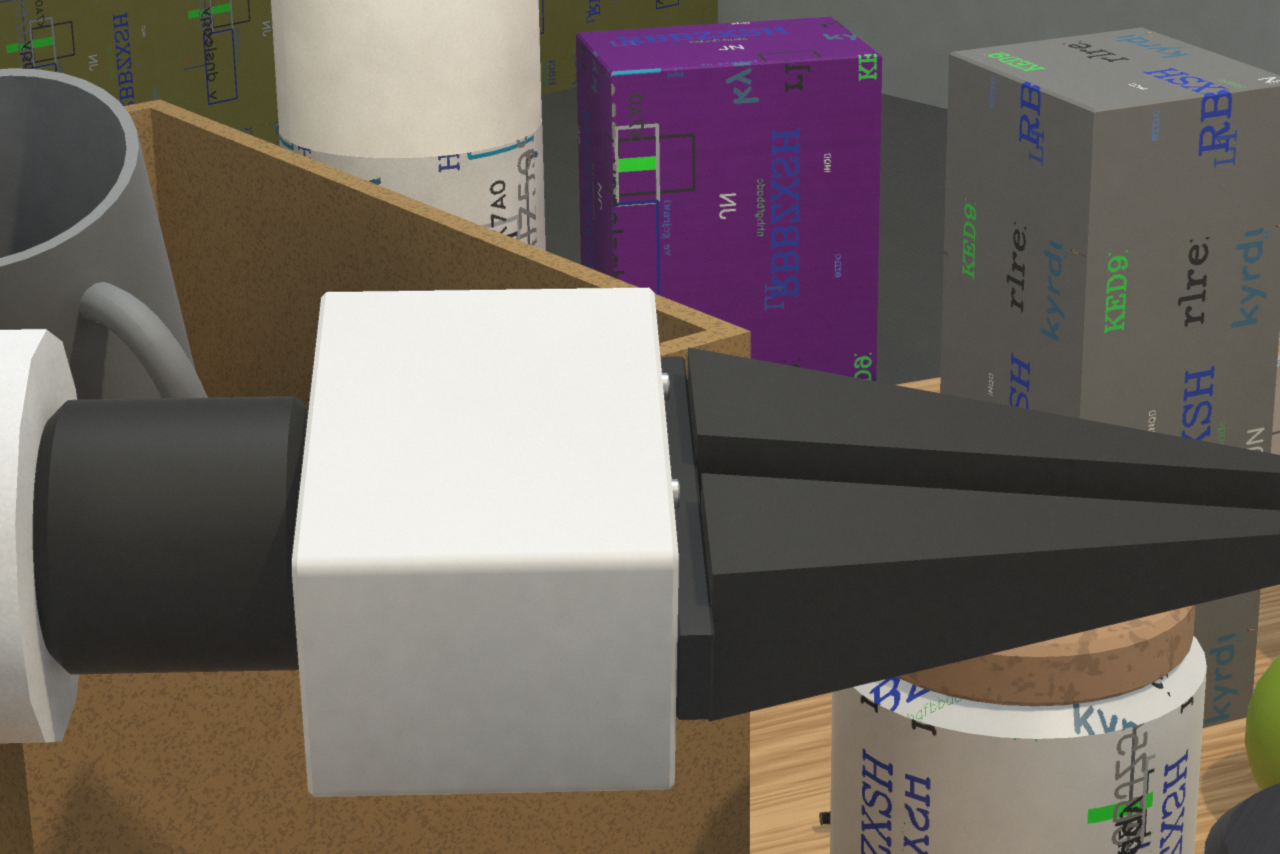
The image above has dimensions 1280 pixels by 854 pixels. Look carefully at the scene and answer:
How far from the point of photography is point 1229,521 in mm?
477

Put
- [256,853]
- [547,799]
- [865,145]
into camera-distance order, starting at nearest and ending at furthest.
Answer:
[256,853], [547,799], [865,145]

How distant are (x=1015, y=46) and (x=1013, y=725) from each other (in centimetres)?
28.6

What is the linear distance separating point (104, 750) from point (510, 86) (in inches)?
14.09

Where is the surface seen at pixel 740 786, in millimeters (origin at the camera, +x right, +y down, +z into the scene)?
(26, 94, 724)

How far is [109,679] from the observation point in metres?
0.593

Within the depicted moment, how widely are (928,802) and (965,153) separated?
0.266 metres

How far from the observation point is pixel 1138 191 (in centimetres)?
76.9

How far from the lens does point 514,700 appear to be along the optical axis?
1.476 ft

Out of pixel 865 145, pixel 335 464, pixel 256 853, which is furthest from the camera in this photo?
pixel 865 145

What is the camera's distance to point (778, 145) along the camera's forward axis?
0.946 m

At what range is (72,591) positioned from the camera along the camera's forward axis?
18.10 inches

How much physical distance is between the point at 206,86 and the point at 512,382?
3609mm

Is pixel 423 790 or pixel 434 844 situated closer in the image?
pixel 423 790

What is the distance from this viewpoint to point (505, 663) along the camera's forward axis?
1.463 feet

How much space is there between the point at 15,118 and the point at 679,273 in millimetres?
300

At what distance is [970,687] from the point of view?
1.976ft

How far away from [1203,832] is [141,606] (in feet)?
1.363

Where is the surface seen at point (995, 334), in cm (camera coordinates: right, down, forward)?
(10.6, -2.7, 82.1)

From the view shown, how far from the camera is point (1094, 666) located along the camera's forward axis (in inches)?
23.57

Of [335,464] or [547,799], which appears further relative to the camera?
[547,799]

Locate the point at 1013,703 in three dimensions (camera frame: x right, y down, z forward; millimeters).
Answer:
(81, 60, 602)
